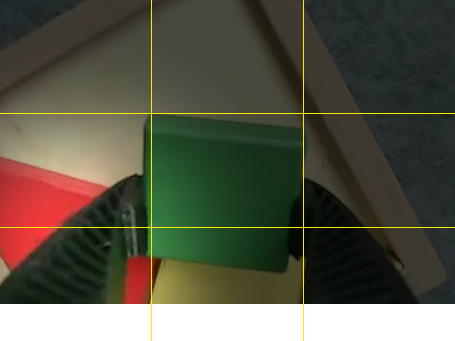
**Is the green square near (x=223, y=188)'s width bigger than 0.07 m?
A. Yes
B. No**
B. No

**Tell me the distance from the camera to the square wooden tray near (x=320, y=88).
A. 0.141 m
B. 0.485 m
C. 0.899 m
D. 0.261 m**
A. 0.141 m

